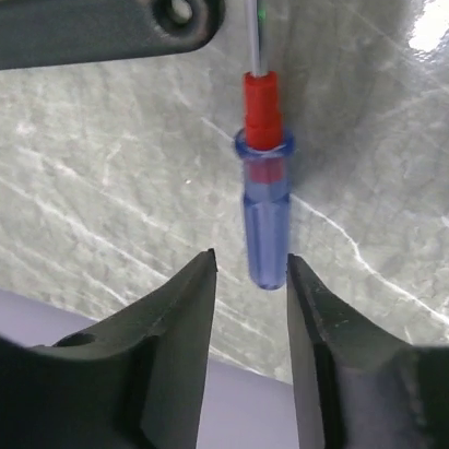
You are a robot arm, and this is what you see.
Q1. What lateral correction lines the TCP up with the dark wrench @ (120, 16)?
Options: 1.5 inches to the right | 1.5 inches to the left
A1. 1.5 inches to the left

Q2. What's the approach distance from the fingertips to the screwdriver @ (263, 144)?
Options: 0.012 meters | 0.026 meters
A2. 0.026 meters

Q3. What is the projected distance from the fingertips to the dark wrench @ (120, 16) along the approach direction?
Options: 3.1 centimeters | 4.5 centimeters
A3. 4.5 centimeters

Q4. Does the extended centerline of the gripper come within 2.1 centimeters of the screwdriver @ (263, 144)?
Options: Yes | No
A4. No

